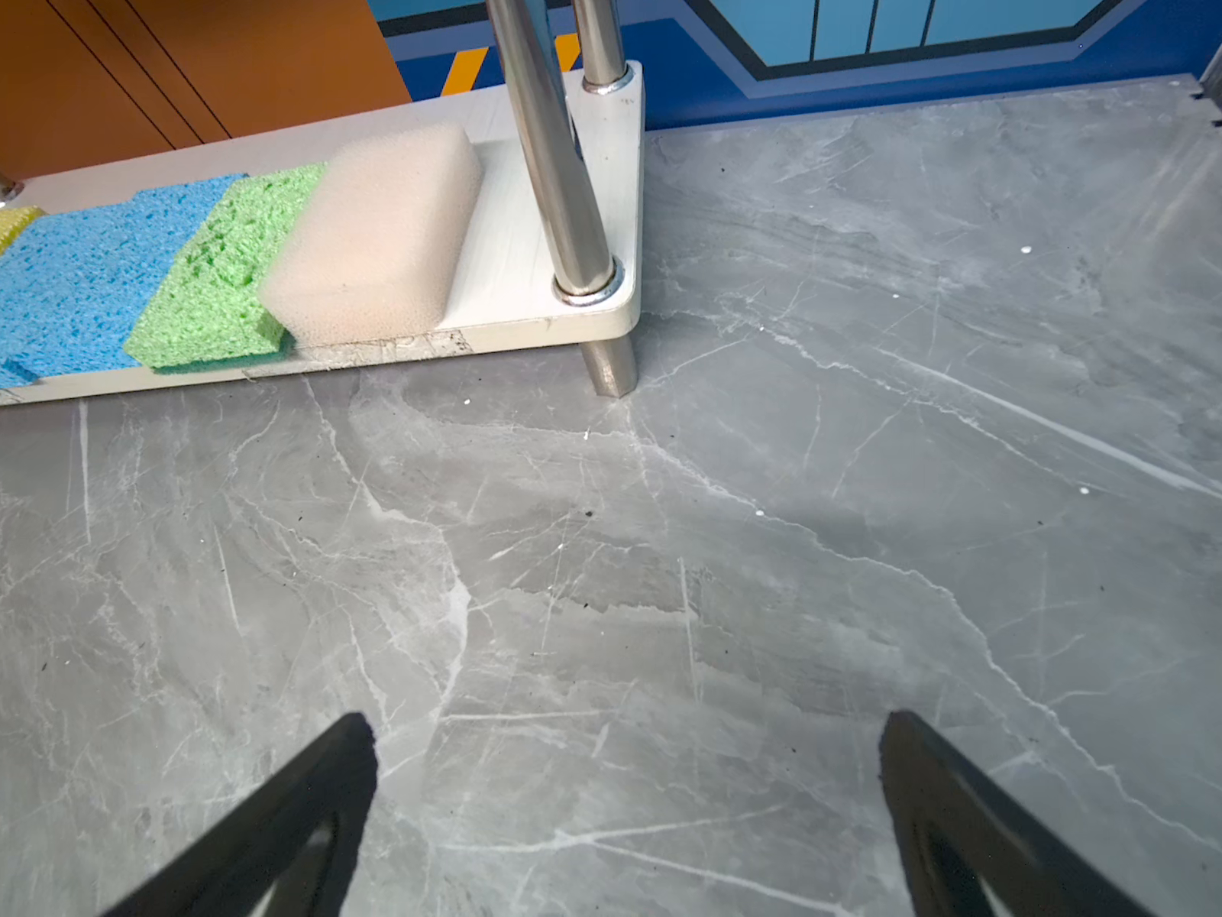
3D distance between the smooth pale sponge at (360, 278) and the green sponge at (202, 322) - 77 mm
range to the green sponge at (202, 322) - 220 mm
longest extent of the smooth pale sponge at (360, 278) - 116 mm
